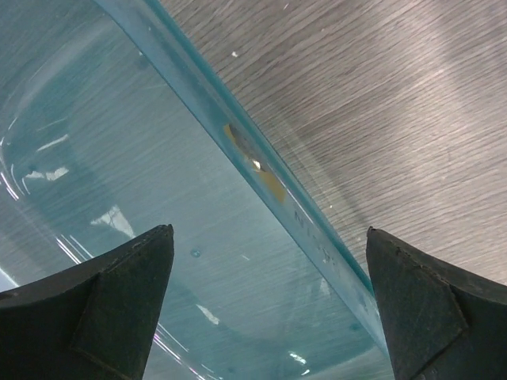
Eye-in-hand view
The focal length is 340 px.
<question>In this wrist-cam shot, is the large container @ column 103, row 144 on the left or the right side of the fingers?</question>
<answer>left</answer>
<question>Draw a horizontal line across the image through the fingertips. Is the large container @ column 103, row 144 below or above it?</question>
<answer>above</answer>
